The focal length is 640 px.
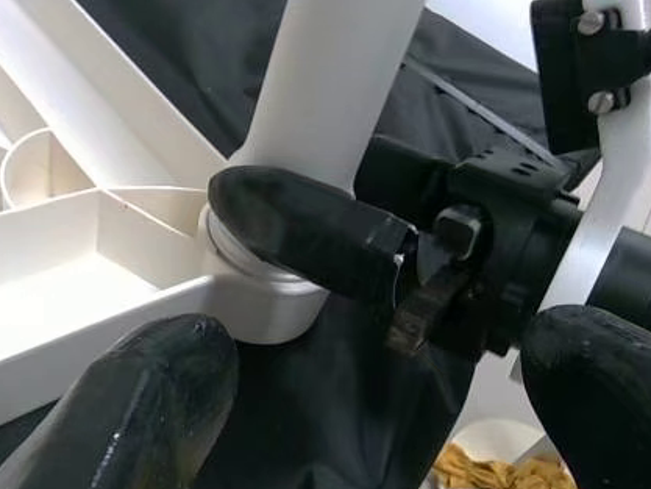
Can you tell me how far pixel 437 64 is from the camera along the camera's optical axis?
1.670 feet

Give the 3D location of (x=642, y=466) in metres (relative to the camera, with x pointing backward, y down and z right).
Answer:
(-0.069, 0.025, 0.035)

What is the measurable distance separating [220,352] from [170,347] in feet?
0.039

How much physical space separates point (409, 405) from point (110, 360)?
21.5cm

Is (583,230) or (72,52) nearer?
(583,230)

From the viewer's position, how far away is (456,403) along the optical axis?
27.9 cm

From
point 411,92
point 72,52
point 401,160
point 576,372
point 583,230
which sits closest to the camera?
point 576,372

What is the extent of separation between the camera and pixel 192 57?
391 millimetres

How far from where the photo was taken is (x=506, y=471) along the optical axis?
3.117ft

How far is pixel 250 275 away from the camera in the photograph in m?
0.225

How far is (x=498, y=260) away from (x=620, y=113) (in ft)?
0.164

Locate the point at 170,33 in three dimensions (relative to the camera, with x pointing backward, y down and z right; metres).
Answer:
(-0.404, -0.132, -0.097)

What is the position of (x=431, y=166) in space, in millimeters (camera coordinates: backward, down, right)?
(-216, -26, 36)

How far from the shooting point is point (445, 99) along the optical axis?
0.474m

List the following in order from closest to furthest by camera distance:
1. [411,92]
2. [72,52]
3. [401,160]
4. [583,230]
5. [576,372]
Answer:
[576,372] → [583,230] → [401,160] → [72,52] → [411,92]

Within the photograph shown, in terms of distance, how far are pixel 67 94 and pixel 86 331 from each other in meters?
0.180

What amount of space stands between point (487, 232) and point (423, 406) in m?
0.117

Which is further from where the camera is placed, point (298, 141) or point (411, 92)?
point (411, 92)

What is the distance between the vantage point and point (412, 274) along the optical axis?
0.190 meters

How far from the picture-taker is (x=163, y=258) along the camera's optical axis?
240 millimetres

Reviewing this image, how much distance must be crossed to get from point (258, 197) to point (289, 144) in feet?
0.064

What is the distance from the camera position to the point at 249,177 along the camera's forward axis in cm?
20.2

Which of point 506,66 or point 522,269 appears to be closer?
point 522,269
